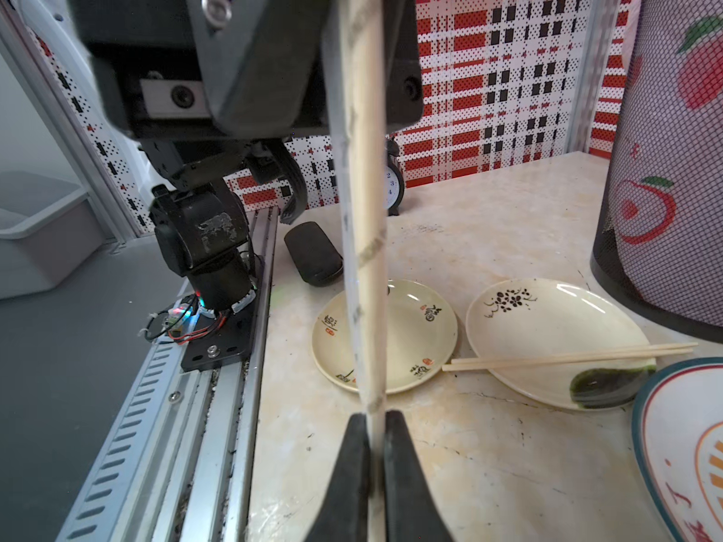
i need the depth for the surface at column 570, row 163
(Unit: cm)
65.1 cm
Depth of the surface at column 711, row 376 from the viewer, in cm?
22.4 cm
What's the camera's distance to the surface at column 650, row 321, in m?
0.294 m
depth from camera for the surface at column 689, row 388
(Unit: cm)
22.3 cm
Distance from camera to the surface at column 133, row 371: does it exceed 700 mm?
no
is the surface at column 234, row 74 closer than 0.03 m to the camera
no
